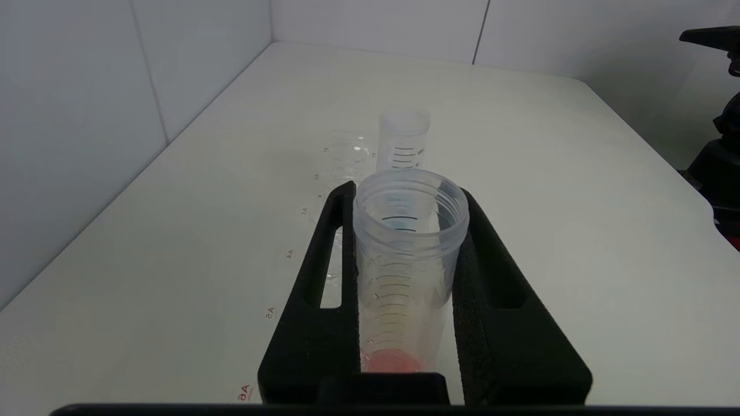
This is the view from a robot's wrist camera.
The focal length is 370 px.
closer to camera: the point at column 53, row 58 or the red tube at column 405, row 259?
Answer: The red tube at column 405, row 259.
Report the depth value at the point at column 421, row 258.
Answer: 98 millimeters.
Not the pixel distance, the real one: how far is the red tube at column 405, row 259 from the point at column 421, row 258?
Answer: 4 millimeters.
Depth comparison between the point at column 262, row 275 and the point at column 521, row 338: which is farther?
Answer: The point at column 262, row 275.
Does the point at column 130, row 283 appear deeper in the image than the point at column 518, row 340?
Answer: Yes.
Estimate the true distance between the point at column 130, row 283 and the point at column 521, row 338.
Answer: 271 millimeters.
In three-dimensional space, how far apart are the point at column 139, row 269 and the point at column 53, row 58?
Answer: 154 millimeters.
Find the distance between the point at column 139, row 269 and the camera.
Answer: 267 millimeters.
